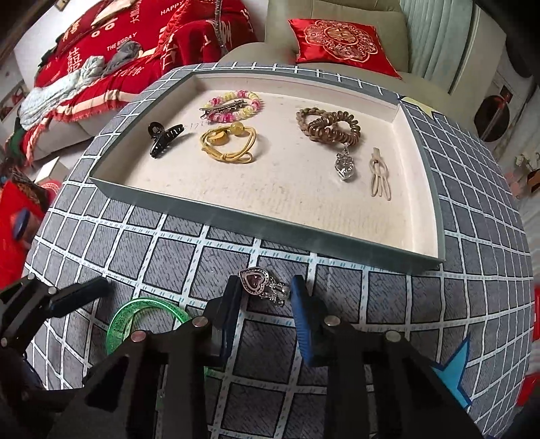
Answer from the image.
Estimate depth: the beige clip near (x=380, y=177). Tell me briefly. Looks like 164 millimeters.
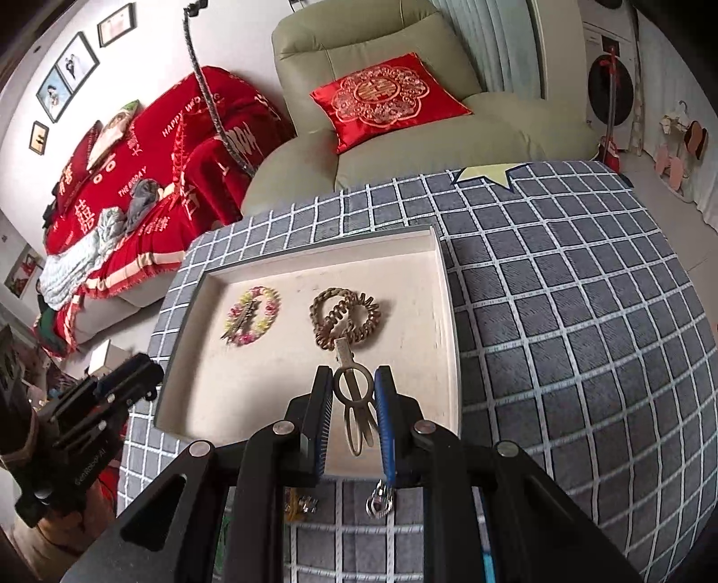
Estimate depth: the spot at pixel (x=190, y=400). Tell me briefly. Looks like 260 millimeters.
